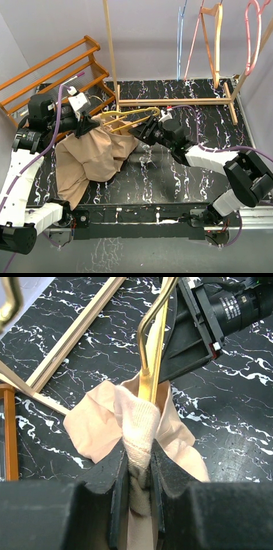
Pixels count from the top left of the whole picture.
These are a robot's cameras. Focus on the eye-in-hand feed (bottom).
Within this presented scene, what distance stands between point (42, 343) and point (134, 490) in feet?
1.807

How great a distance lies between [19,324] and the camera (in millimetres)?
597

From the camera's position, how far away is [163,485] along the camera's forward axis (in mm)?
73

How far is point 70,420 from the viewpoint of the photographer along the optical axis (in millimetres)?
458

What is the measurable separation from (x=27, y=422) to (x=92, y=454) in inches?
6.91

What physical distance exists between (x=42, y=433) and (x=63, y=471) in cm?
9.6

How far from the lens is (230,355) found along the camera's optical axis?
514 mm

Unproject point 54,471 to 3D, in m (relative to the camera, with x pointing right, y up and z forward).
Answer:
(-0.164, -0.116, 0.448)

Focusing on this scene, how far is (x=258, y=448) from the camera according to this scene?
432mm

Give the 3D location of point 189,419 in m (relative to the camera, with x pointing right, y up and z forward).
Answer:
(0.111, -0.012, 0.466)

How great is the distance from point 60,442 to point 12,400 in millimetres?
145

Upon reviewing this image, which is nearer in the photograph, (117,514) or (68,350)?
(117,514)

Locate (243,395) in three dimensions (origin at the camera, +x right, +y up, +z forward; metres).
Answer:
(0.231, 0.038, 0.475)

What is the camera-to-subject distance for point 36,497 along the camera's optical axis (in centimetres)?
3.3

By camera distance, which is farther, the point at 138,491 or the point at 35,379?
the point at 35,379

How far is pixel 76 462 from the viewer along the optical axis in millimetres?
452

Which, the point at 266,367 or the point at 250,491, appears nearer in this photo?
the point at 250,491

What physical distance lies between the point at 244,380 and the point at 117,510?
49.6 cm

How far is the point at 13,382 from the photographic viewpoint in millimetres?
436

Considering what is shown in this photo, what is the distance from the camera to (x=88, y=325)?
0.569 metres

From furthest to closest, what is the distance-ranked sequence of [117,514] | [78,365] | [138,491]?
[78,365], [138,491], [117,514]

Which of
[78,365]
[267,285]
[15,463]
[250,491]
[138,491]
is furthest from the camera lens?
[78,365]

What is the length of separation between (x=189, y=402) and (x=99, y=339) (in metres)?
0.271
